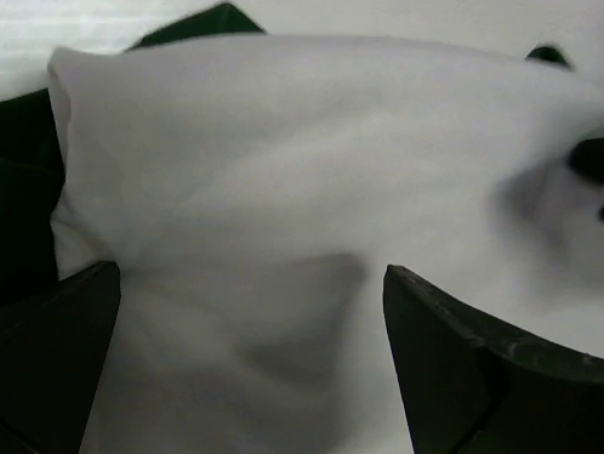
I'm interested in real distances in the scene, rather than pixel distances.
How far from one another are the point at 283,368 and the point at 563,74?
0.562ft

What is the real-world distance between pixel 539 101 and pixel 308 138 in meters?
0.111

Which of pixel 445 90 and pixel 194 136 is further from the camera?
pixel 445 90

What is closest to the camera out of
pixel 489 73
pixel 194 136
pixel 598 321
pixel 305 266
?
pixel 194 136

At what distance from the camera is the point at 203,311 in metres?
0.152

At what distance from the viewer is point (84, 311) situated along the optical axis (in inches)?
4.72

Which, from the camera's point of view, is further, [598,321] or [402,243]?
[598,321]

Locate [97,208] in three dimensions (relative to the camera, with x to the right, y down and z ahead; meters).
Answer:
(-0.057, -0.005, 0.129)

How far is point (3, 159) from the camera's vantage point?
4.66 inches

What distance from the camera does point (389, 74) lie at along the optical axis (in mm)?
167

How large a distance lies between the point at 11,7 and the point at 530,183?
208mm

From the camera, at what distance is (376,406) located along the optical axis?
0.613ft

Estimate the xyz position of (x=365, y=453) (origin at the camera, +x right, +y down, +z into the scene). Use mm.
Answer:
(25, 89, 190)

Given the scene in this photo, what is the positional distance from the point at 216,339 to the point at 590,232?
191mm

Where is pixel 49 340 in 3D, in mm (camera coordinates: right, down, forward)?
(-56, 25, 100)

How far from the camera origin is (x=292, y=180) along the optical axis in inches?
6.18

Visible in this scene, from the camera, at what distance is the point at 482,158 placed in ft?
0.649

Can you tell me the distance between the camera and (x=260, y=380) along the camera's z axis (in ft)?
0.537

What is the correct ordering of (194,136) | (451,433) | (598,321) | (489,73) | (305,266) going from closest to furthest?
(451,433)
(194,136)
(305,266)
(489,73)
(598,321)

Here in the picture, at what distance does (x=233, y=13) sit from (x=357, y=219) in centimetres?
8.1

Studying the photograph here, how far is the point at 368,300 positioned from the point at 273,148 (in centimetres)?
6.7

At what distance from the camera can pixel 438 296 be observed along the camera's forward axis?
0.115 metres

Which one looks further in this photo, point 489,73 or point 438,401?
point 489,73
